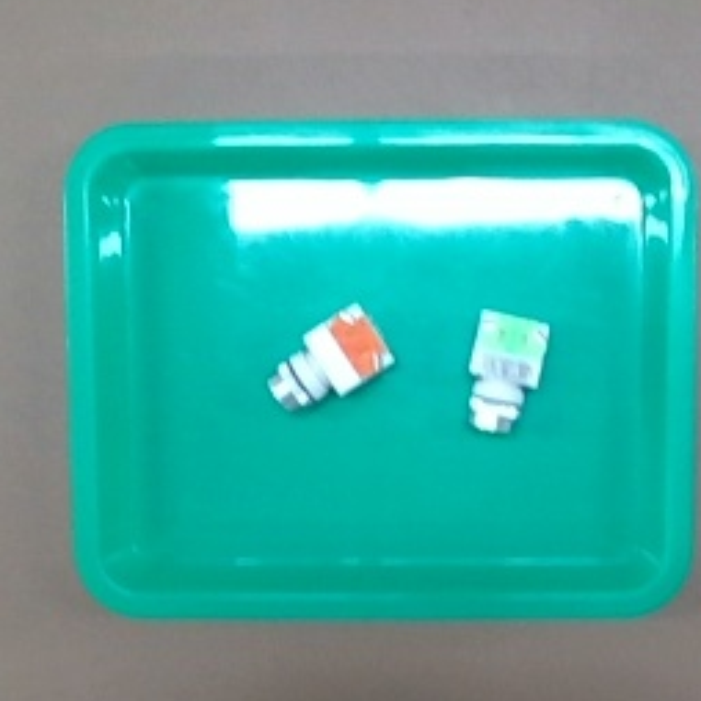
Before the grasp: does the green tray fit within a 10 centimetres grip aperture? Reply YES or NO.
NO
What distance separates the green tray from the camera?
about 58.7 centimetres
